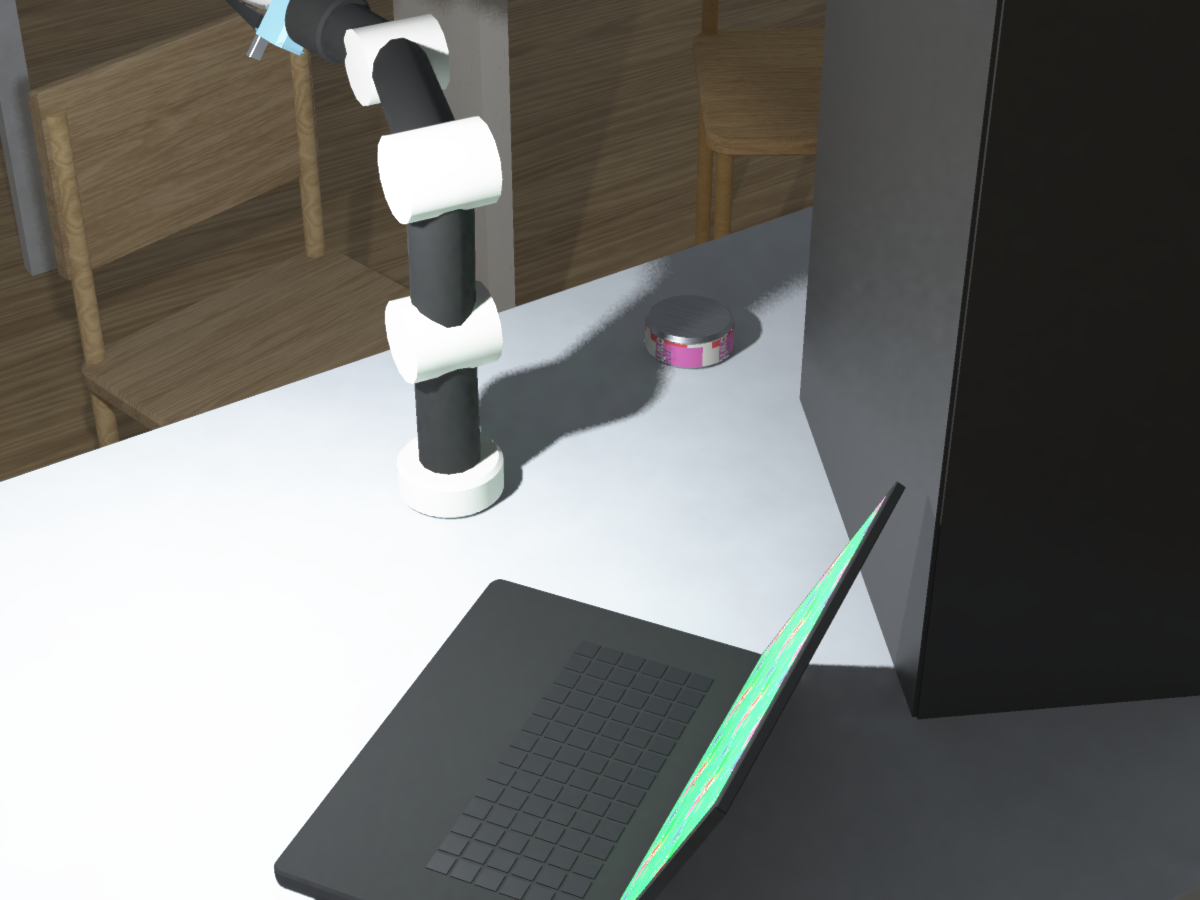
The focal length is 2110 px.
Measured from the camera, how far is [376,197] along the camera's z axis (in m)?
4.092

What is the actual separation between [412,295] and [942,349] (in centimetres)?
47.2

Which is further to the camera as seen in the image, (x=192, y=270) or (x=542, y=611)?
(x=192, y=270)

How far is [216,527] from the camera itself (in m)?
1.799

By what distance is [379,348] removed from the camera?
2.814m

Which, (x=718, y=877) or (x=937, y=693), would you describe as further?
(x=937, y=693)

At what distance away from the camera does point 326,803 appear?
151.8 cm

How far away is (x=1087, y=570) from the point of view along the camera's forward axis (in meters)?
1.539

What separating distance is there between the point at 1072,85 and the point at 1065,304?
161 mm

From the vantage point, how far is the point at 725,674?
1.630 meters

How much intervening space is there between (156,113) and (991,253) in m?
1.593

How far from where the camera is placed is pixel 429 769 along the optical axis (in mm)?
1546

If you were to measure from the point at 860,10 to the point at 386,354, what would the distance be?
62.1 cm

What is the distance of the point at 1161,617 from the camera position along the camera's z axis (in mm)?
1576

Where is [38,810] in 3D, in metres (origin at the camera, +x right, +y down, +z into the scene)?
(-0.407, 0.261, 1.528)

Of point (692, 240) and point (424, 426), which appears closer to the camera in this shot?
point (424, 426)

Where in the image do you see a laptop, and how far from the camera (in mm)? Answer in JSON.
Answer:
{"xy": [559, 752], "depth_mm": 1560}

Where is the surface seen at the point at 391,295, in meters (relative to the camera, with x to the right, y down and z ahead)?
(-0.289, -0.214, 2.923)
